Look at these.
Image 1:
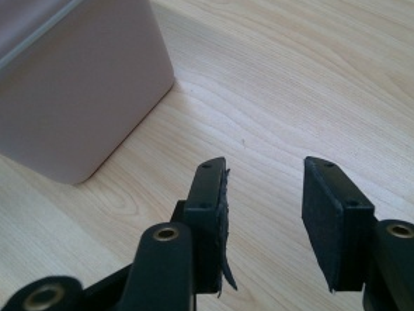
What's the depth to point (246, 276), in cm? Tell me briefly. 22.7 cm.
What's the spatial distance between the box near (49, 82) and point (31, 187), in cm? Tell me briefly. Roughly 13.4 cm.
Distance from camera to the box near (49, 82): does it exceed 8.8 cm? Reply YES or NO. YES.
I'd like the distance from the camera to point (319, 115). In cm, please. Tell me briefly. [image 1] 27.0 cm, roughly.
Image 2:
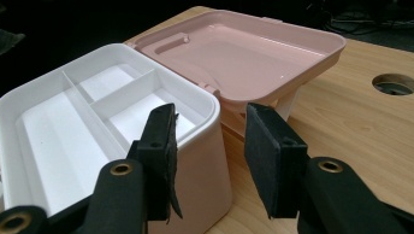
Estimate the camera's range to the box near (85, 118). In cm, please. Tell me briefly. It's 25.7 cm away.
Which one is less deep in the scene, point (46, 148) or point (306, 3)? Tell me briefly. Should be point (46, 148).
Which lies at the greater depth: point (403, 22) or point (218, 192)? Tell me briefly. Point (403, 22) lies farther out.
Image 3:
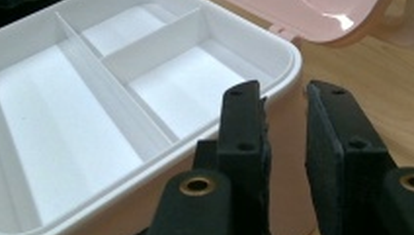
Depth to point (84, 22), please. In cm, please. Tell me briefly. About 34.5 cm from the camera.
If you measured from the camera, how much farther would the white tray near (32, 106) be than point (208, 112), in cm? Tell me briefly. by 5.1 cm
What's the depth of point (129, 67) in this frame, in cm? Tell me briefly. 26.9 cm.
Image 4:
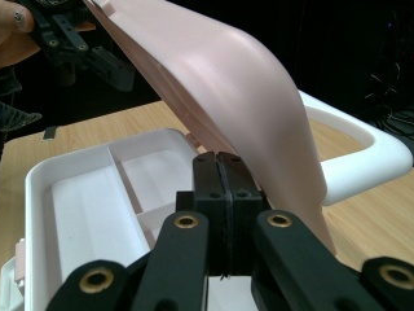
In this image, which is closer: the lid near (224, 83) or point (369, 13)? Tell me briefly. The lid near (224, 83) is in front.
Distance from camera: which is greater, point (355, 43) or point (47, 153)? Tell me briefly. Point (355, 43) sits farther back.
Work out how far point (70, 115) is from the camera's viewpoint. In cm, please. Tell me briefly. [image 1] I'd estimate 22.1 cm.
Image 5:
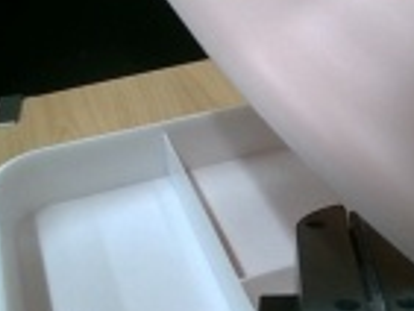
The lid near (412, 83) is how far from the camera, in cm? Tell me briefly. 7.2 cm.
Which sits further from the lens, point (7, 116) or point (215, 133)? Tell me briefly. I'd go with point (7, 116).
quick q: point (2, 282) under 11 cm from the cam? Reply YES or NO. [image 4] NO.
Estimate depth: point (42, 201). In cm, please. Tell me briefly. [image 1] It's 28.1 cm away.
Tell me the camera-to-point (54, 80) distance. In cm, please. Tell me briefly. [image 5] The camera is 108.6 cm from point (54, 80).
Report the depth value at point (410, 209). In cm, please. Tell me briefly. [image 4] About 38.5 cm from the camera.
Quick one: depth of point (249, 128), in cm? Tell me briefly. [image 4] 7.7 cm, roughly.
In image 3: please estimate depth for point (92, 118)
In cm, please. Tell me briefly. Somewhere near 26.2 cm.
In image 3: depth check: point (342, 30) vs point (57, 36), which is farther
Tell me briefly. Point (57, 36) is deeper.
